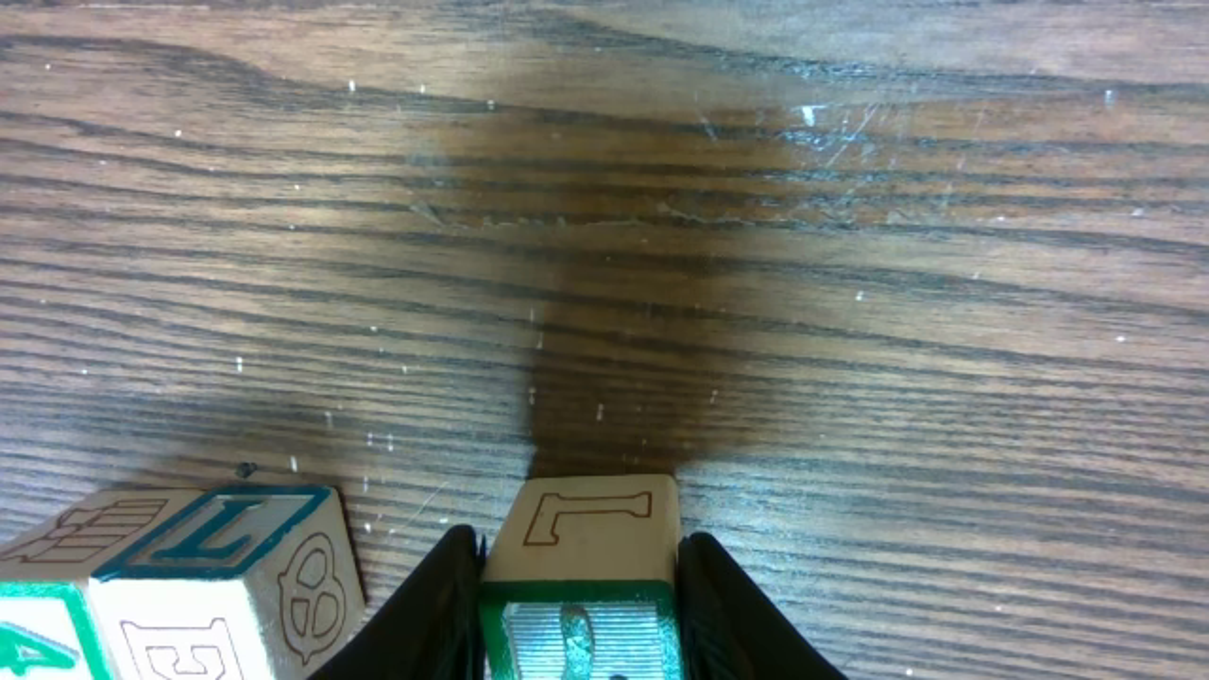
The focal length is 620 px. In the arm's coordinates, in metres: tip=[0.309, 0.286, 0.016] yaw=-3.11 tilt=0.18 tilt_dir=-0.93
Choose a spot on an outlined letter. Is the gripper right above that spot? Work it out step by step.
Outlined letter: pixel (588, 514)
Going straight down, the gripper lands at: (597, 562)
Error right in the picture ≈ -0.003 m
Error up in the picture ≈ 0.003 m
Picture right, in the arm's axes = (cos(yaw), sin(yaw)) = (cos(-3.11), sin(-3.11)) = (-1.000, -0.032)
Picture up, in the arm's axes = (-sin(yaw), cos(yaw)) = (0.032, -1.000)
Move = error right × picture right + error up × picture up = -0.003 × (-1.000, -0.032) + 0.003 × (0.032, -1.000) = (0.003, -0.003) m
Target = tip + move = (0.309, 0.286) + (0.003, -0.003) = (0.312, 0.283) m
Length of the move = √(0.003² + (-0.003)²) = 0.004 m
Lined up (within 0.02 m)? 0.004 < 0.02, so yes
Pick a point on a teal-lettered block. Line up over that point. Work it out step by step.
Teal-lettered block: pixel (210, 550)
Going straight down, the gripper lands at: (597, 562)
Error right in the picture ≈ -0.069 m
Error up in the picture ≈ -0.006 m
Picture right, in the arm's axes = (cos(yaw), sin(yaw)) = (cos(-3.11), sin(-3.11)) = (-1.000, -0.032)
Picture up, in the arm's axes = (-sin(yaw), cos(yaw)) = (0.032, -1.000)
Move = error right × picture right + error up × picture up = -0.069 × (-1.000, -0.032) + (-0.006) × (0.032, -1.000) = (0.069, 0.008) m
Target = tip + move = (0.309, 0.286) + (0.069, 0.008) = (0.378, 0.294) m
Length of the move = √(0.069² + 0.008²) = 0.069 m
Lined up to begin with (within 0.02 m)? 0.069 ≥ 0.02, so no
